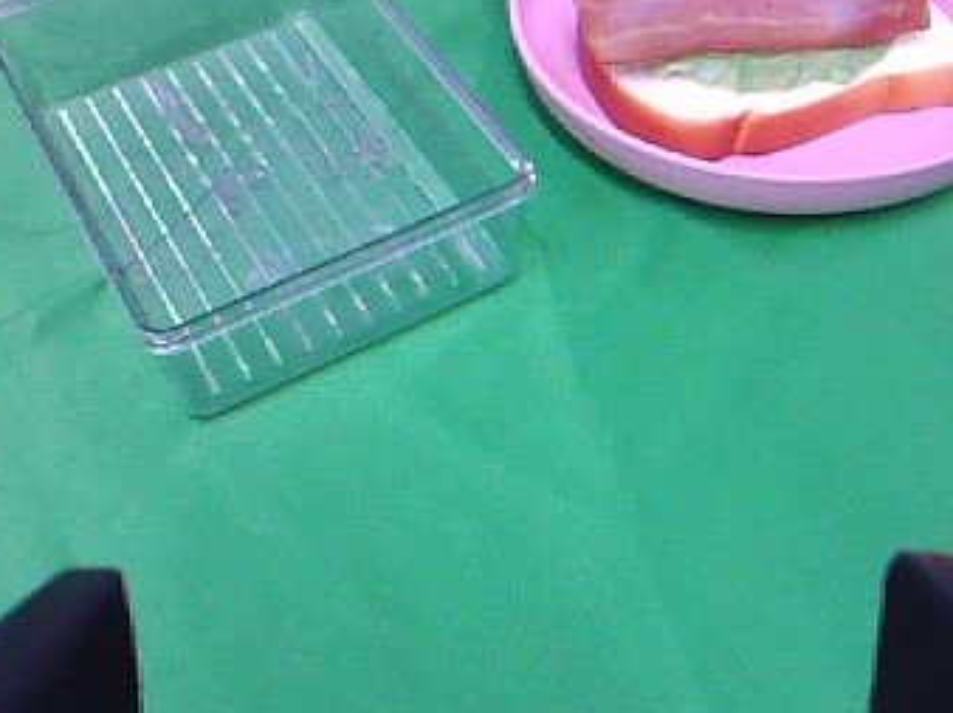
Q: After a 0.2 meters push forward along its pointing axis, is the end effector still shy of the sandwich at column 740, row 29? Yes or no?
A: yes
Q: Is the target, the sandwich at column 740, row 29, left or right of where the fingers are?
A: right
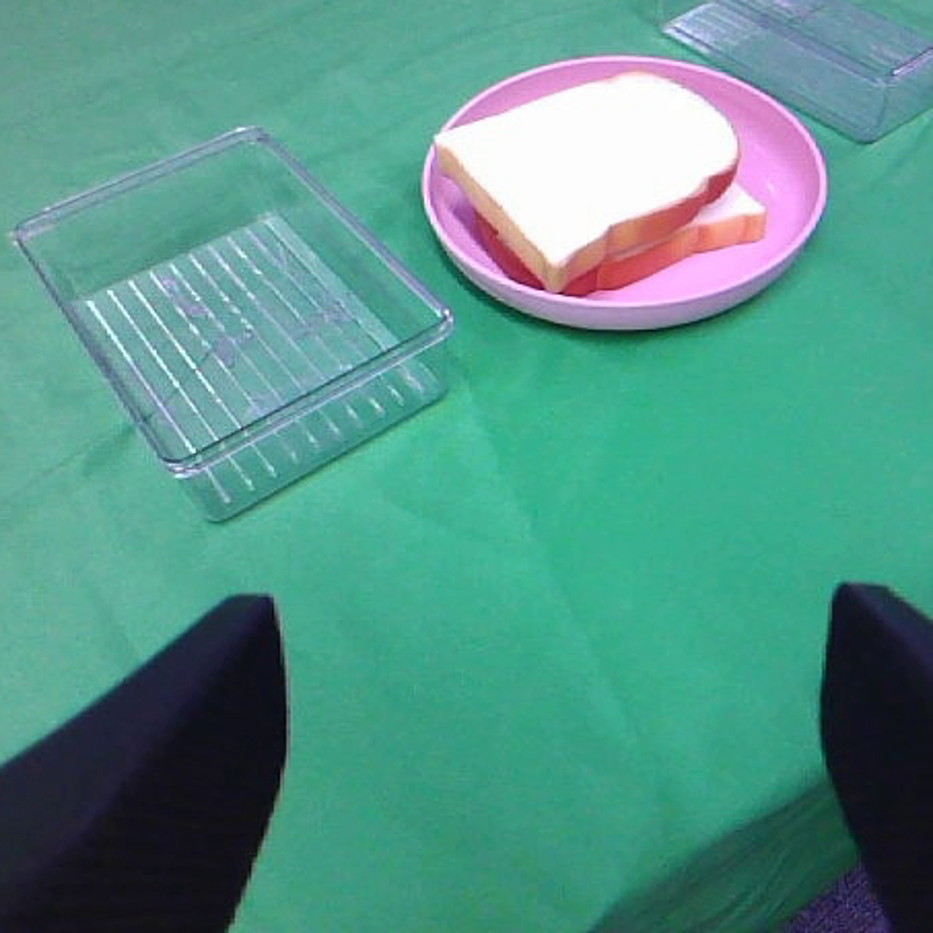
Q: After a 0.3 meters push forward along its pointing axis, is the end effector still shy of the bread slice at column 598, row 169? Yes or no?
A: yes
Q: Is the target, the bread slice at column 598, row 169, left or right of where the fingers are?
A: right
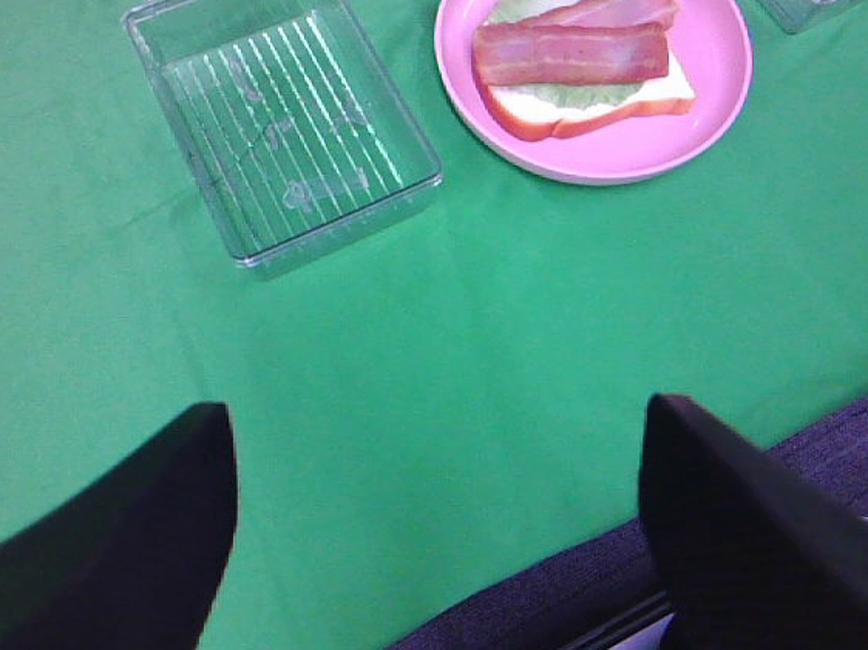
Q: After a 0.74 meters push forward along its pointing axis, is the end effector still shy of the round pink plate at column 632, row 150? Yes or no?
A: no
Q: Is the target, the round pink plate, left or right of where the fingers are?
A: right
